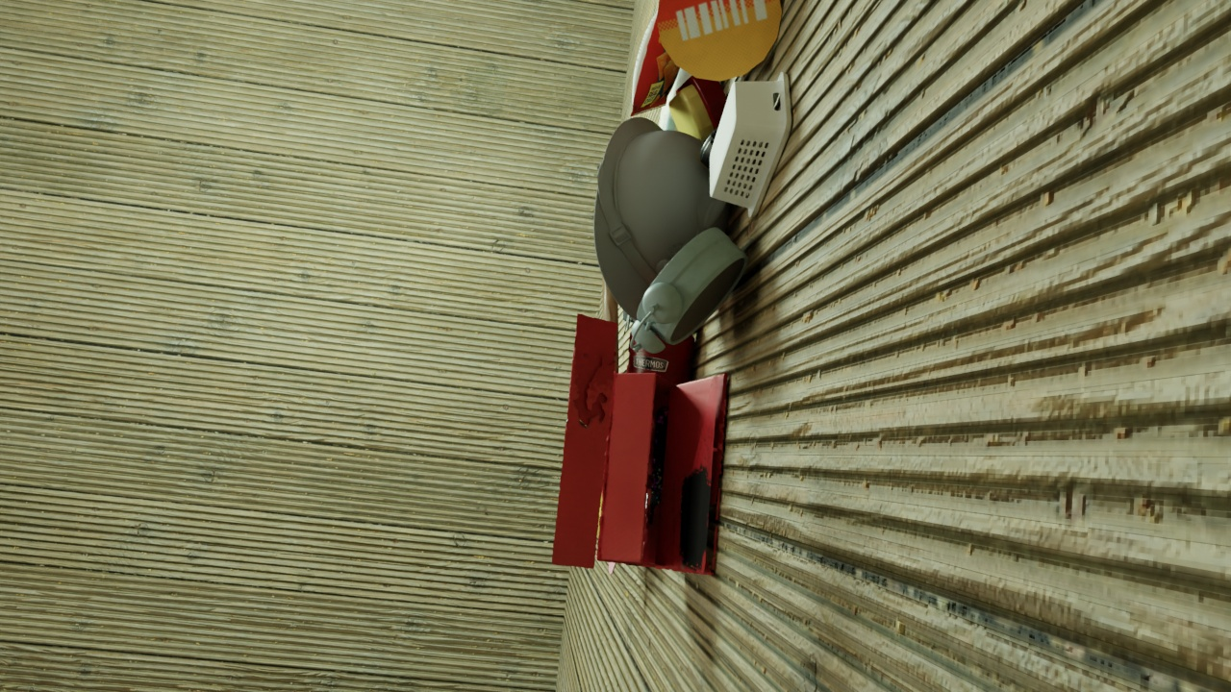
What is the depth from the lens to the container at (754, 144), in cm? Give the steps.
Opposite edges: (782, 72), (739, 206)
Physical span across the view ≈ 13.7 cm
Span in the image = √((782 − 739)² + (206 − 72)²) = 141 px
Focal length ≈ 880 px
Depth = focal length × physical span / span in the image = 880 × 13.7 / 141 = 85.5 cm
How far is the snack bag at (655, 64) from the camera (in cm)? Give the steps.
Opposite edges: (657, 0), (651, 109)
Physical span across the view ≈ 13.2 cm
Span in the image = √((657 − 651)² + (109 − 0)²) = 109 px
Depth = focal length × physical span / span in the image = 880 × 13.2 / 109 = 106.6 cm
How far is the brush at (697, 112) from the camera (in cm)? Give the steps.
Opposite edges: (719, 82), (699, 140)
Physical span across the view ≈ 7.6 cm
Span in the image = √((719 − 699)² + (140 − 82)²) = 61 px
Depth = focal length × physical span / span in the image = 880 × 7.6 / 61 = 109.6 cm
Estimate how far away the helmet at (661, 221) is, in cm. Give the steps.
Opposite edges: (633, 117), (631, 316)
Physical span across the view ≈ 22.6 cm
Span in the image = √((633 − 631)² + (316 − 117)²) = 199 px
Depth = focal length × physical span / span in the image = 880 × 22.6 / 199 = 99.9 cm
